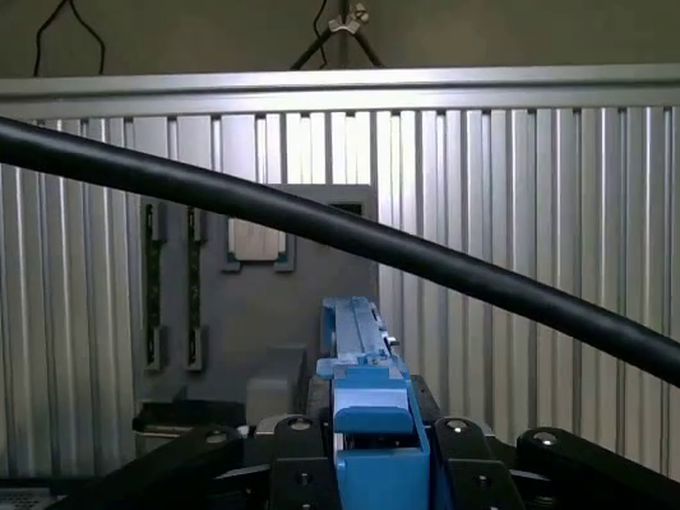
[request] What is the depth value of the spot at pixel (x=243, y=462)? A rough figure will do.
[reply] 101 millimetres
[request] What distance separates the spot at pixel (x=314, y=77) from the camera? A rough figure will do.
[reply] 446 millimetres
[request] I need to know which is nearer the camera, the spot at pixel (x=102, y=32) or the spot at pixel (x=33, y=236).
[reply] the spot at pixel (x=33, y=236)
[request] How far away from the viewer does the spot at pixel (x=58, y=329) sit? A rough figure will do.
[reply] 447 millimetres
